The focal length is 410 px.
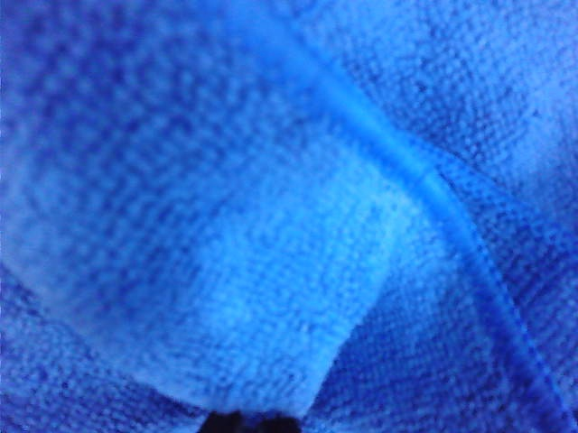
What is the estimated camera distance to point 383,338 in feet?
0.352

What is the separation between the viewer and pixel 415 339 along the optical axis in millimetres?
109

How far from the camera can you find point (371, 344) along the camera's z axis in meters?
0.106

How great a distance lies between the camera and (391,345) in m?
0.108

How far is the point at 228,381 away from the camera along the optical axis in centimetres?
9.1
